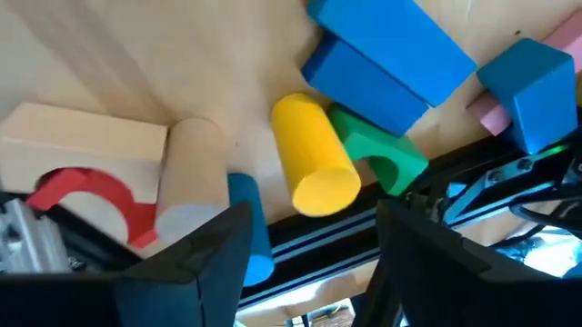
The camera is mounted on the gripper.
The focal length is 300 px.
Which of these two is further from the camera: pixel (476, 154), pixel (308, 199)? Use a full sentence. Of pixel (476, 154) and pixel (308, 199), the one with the larger depth is pixel (476, 154).
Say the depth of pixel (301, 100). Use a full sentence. The z-distance from the camera to pixel (301, 100) is 0.152 m.
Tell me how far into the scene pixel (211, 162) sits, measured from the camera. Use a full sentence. By my estimate, pixel (211, 162) is 0.136 m from the camera.
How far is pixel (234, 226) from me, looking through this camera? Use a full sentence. Pixel (234, 226) appears at a camera distance of 0.078 m.
